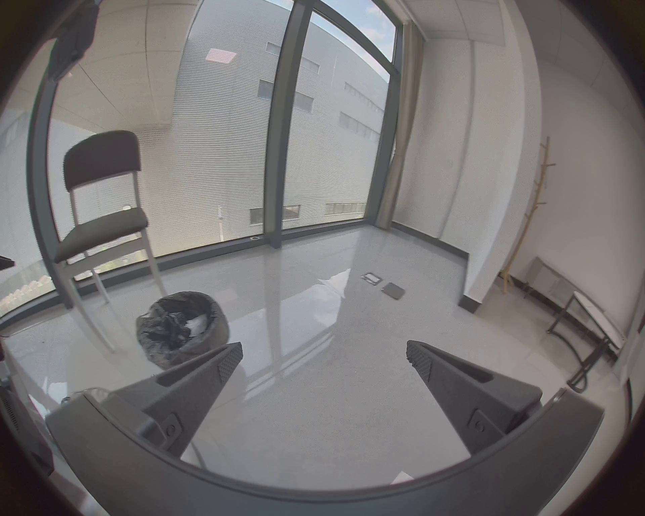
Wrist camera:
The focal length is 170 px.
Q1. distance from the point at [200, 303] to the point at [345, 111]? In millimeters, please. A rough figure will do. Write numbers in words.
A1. One thousand eight hundred sixty-nine millimetres

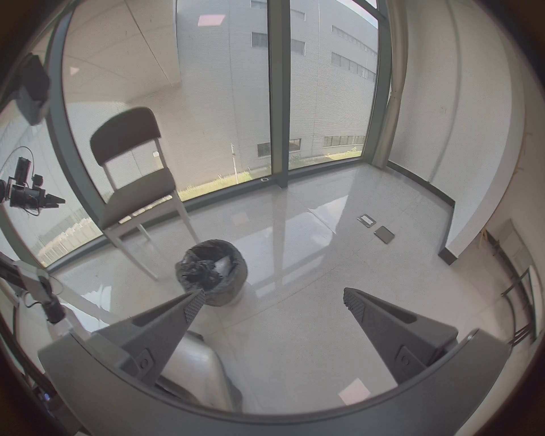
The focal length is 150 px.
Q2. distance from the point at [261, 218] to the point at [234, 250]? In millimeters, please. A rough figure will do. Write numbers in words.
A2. Five hundred millimetres

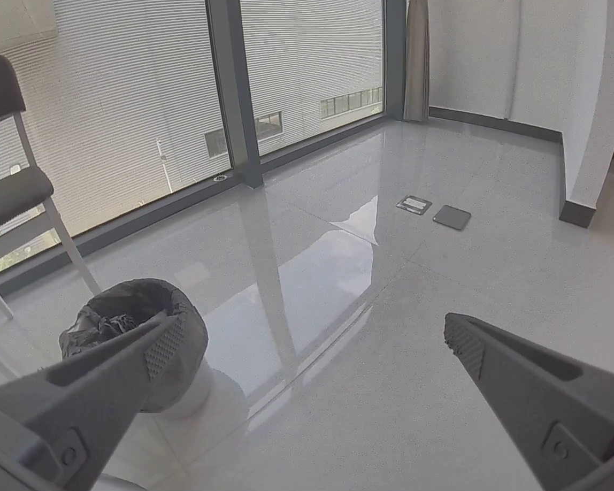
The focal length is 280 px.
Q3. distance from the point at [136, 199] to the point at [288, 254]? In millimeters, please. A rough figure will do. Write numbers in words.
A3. Seven hundred thirty-two millimetres

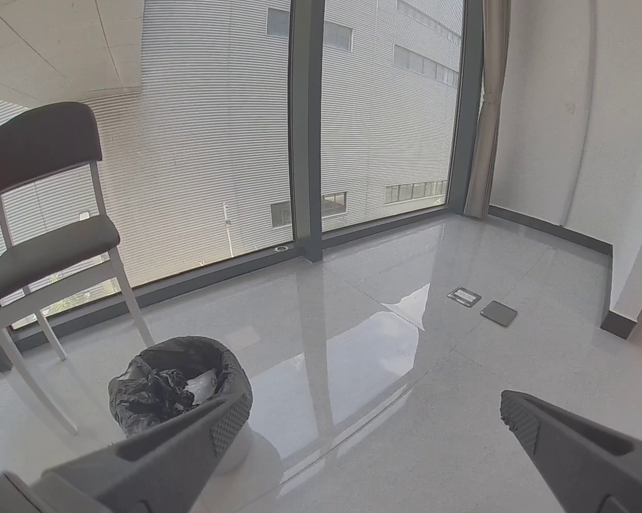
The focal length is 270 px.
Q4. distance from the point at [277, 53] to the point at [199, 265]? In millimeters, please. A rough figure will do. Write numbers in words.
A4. One thousand eighteen millimetres

